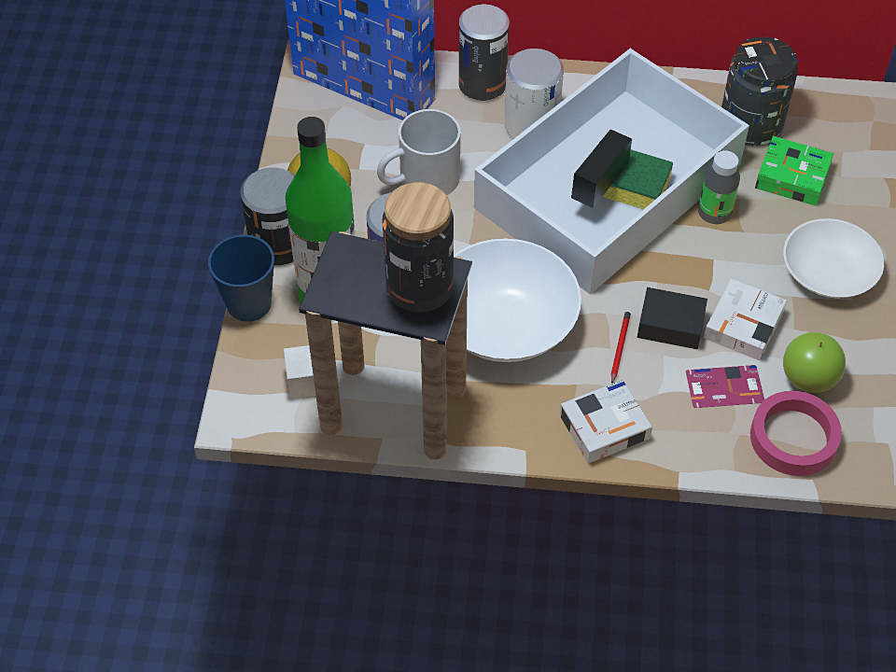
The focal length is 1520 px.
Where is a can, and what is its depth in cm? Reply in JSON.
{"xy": [531, 88], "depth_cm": 193.6}
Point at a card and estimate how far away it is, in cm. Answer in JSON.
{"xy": [724, 386], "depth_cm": 180.0}
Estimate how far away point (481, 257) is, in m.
1.866
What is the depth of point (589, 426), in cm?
173.8
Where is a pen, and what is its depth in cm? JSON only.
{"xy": [620, 345], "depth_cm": 182.6}
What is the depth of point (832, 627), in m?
2.348
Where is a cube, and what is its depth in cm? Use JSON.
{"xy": [299, 371], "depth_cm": 176.2}
